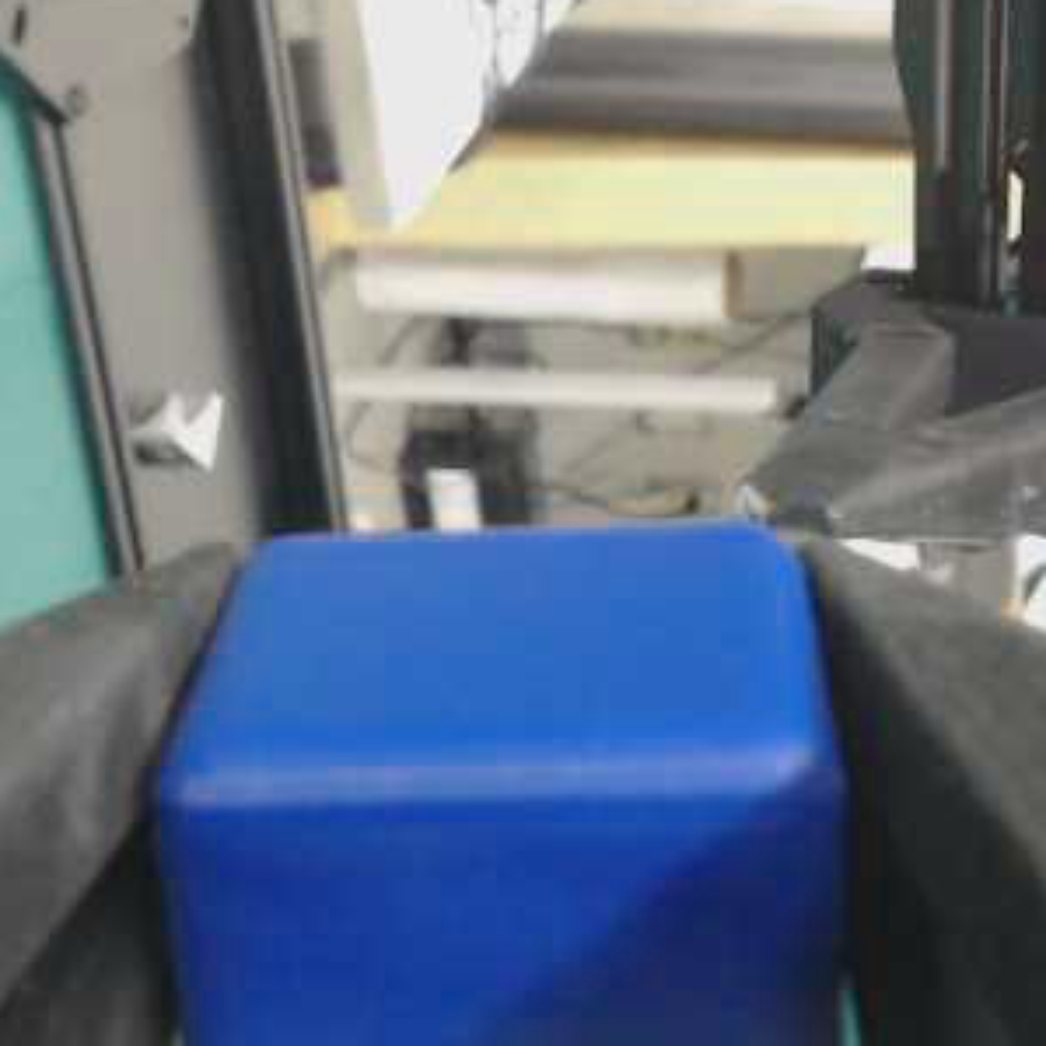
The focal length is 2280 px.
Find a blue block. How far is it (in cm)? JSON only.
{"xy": [502, 785], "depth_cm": 12.3}
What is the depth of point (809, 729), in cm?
12.5
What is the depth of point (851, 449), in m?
0.269
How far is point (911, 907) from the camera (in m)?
0.127
